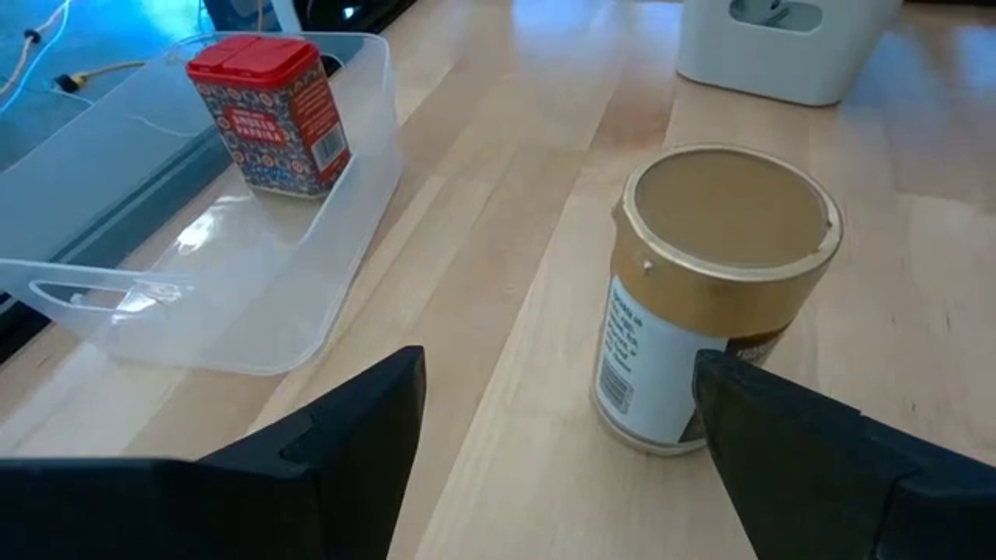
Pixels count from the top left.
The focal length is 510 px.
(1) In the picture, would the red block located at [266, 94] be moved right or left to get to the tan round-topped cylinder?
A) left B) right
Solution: B) right
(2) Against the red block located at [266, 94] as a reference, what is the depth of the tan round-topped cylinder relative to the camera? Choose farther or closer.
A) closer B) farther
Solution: A) closer
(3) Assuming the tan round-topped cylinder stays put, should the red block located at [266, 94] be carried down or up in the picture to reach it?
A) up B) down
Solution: B) down
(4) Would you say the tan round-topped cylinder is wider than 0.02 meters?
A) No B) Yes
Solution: B) Yes
